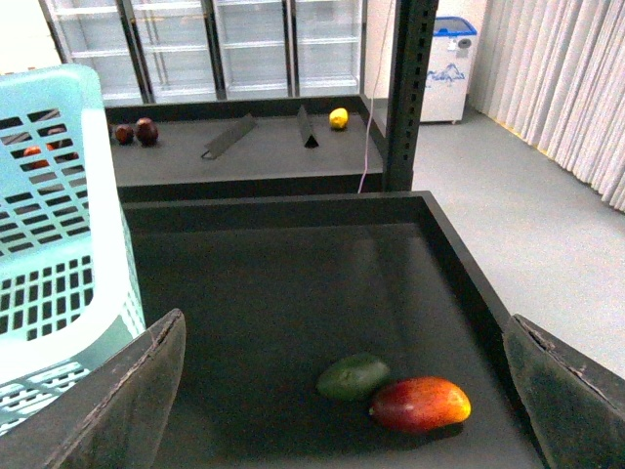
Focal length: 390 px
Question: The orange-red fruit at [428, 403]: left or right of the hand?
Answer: Easy: right.

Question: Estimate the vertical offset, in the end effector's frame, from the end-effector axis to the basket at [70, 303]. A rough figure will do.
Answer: The up/down offset of the basket at [70, 303] from the tool axis, in gripper coordinates, is 19 cm down.

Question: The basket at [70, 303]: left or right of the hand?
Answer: Easy: left.

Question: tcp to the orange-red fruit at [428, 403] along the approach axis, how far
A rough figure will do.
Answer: 23 cm.

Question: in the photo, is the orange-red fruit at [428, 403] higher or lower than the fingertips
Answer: In the photo, the orange-red fruit at [428, 403] appears lower than the fingertips.

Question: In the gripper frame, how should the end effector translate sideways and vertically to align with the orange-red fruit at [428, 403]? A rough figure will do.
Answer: The gripper should go 13 cm to the right and 33 cm down.

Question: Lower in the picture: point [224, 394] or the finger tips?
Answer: Point [224, 394] is lower in the picture.

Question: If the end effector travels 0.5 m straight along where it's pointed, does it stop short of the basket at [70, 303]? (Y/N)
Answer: N.

